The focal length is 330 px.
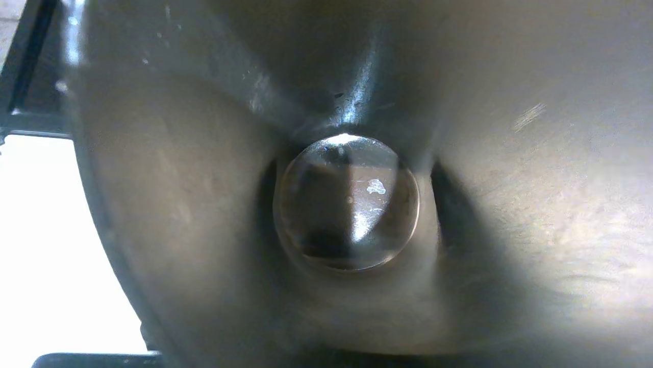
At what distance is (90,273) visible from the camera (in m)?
0.134

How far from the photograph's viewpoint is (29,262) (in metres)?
0.134

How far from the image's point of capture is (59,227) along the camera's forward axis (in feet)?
0.452

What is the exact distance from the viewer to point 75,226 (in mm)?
139

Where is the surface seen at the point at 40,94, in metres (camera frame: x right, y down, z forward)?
(-0.130, -0.043, 0.149)

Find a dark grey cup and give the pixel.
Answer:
[347,204]

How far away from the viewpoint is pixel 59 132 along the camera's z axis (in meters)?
0.146

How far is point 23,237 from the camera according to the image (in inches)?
5.34

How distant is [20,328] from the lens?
127mm

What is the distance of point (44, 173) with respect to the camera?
14.2cm

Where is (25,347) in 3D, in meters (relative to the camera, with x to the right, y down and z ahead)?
(-0.115, 0.060, 0.126)

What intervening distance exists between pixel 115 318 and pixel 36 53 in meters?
0.127
